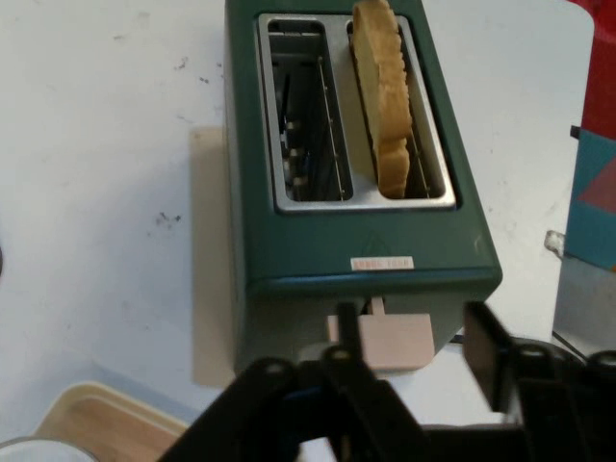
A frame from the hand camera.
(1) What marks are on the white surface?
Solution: It has small dark scuffs and specks scattered across it.
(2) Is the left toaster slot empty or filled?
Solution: Empty
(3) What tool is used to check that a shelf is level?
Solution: A spirit level
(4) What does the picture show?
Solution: A dark green two-slot toaster with a slice of bread in it sits on a scuffed white surface, with black gripper fingers in front of its lever.
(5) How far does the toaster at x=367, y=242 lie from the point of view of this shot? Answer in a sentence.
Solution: Its depth is about 27.9 cm.
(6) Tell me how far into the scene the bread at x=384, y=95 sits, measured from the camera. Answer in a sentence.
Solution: I'd say 26.8 cm.
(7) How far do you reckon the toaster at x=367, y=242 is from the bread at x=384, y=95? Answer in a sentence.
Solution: I'd say 6.9 cm.
